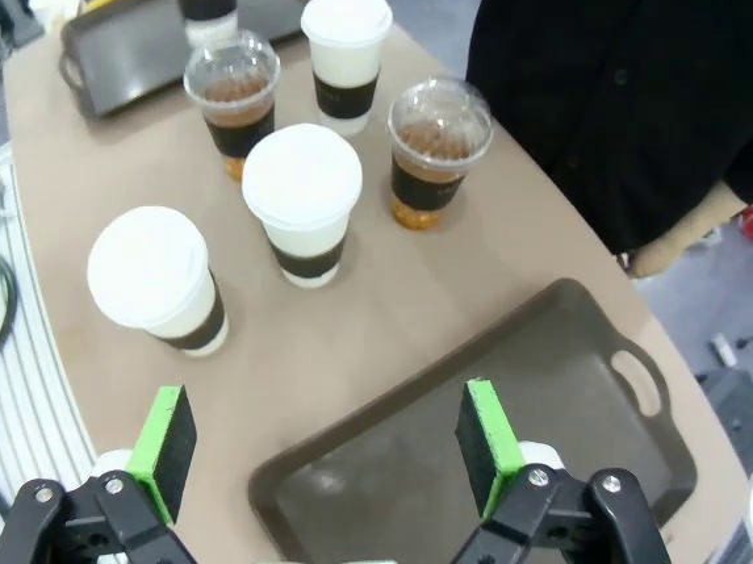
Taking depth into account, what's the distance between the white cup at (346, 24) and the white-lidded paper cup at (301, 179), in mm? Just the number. 190
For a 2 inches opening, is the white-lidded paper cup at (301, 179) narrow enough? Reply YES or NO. NO
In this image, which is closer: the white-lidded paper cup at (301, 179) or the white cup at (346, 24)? white-lidded paper cup
